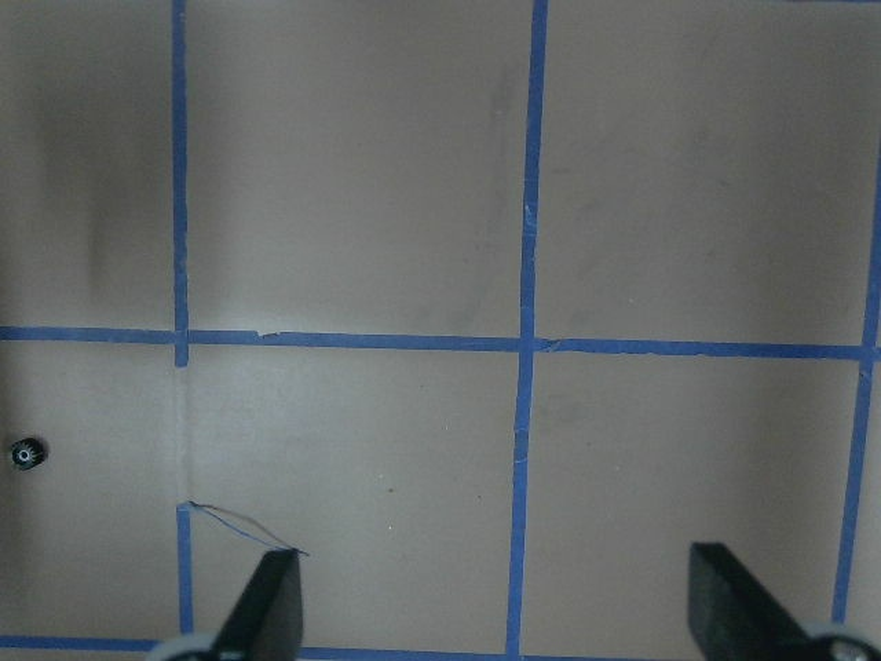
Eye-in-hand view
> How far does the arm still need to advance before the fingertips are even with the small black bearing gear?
297 mm ahead.
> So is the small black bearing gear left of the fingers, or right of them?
My answer: left.
